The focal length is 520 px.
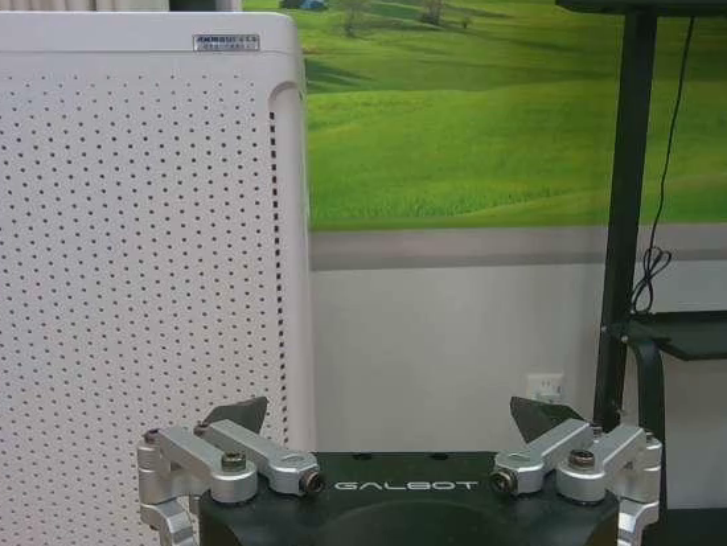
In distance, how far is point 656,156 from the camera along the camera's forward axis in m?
1.104

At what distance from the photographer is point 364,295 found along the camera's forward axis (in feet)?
3.712

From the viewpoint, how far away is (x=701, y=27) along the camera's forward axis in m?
1.060

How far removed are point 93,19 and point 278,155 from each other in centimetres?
23.0

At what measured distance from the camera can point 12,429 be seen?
0.605m

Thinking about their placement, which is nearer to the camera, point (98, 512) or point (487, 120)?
point (98, 512)

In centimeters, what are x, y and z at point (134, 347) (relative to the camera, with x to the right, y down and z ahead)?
(-26.5, 8.6, 59.6)

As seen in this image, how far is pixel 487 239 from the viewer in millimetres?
1120

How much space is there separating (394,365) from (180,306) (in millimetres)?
657

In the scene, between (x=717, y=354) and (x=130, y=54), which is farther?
(x=717, y=354)

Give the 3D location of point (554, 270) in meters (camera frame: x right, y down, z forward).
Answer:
(0.419, -0.005, 1.139)

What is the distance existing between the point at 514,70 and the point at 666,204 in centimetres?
44.1

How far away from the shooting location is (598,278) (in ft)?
3.762

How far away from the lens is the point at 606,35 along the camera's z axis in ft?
3.466

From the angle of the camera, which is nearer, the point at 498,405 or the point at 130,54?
the point at 130,54

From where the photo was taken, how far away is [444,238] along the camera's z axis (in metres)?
1.116

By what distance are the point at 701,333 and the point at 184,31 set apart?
99.7 cm

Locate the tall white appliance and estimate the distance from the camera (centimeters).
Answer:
(111, 295), 58.5 centimeters
